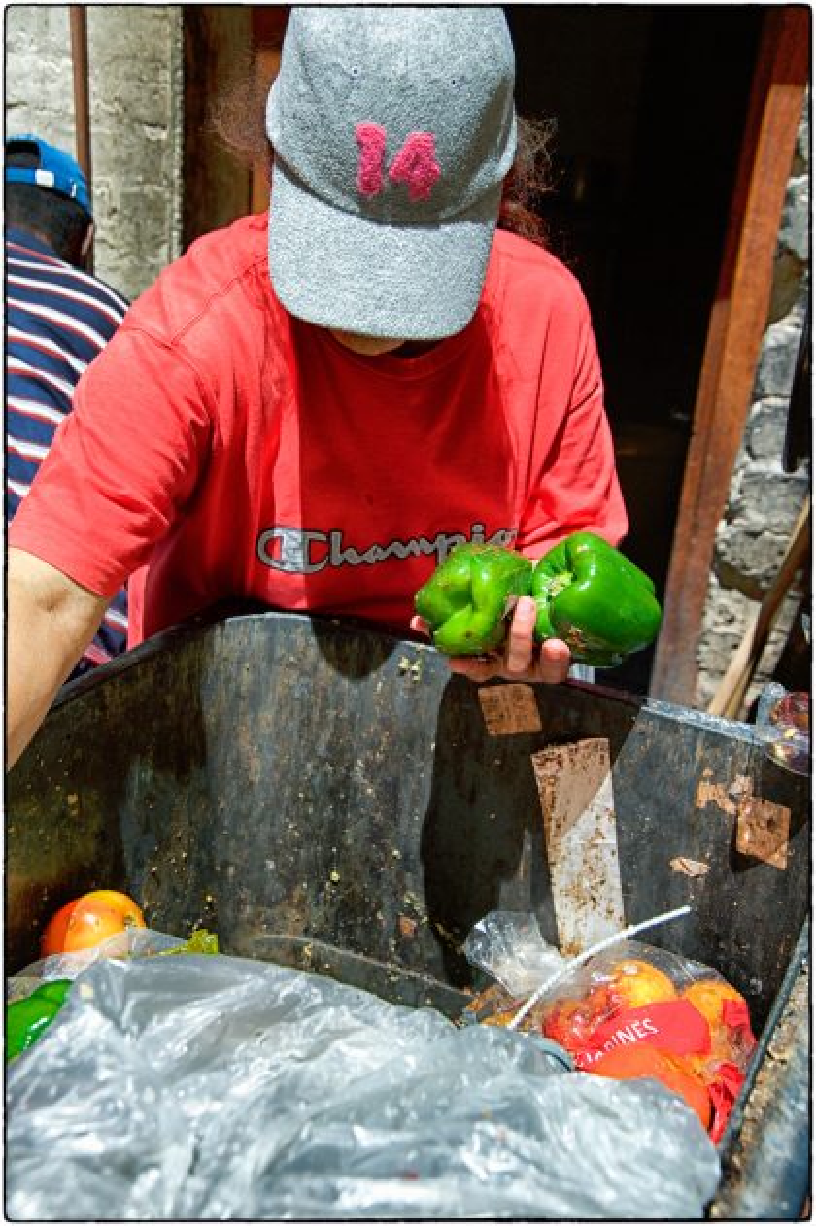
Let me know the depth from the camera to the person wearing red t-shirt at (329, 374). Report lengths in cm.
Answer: 123.9 centimetres.
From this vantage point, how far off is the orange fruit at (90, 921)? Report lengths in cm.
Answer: 115.2 centimetres.
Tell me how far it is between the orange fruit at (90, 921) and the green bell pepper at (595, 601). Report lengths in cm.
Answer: 41.4 centimetres.
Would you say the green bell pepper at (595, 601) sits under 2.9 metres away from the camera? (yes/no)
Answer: Yes.
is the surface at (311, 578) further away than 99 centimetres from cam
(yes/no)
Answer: Yes.
